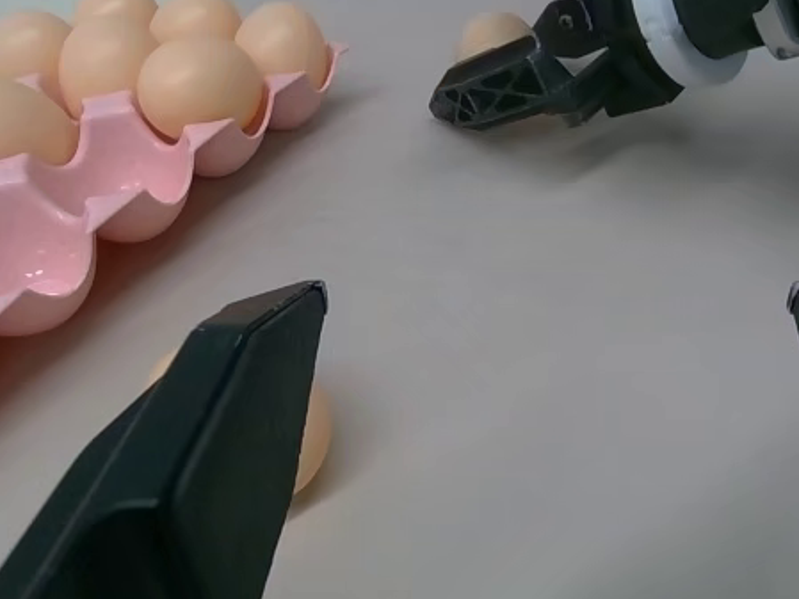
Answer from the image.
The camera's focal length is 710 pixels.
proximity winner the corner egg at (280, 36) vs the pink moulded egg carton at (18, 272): The pink moulded egg carton.
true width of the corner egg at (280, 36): 1.4 in.
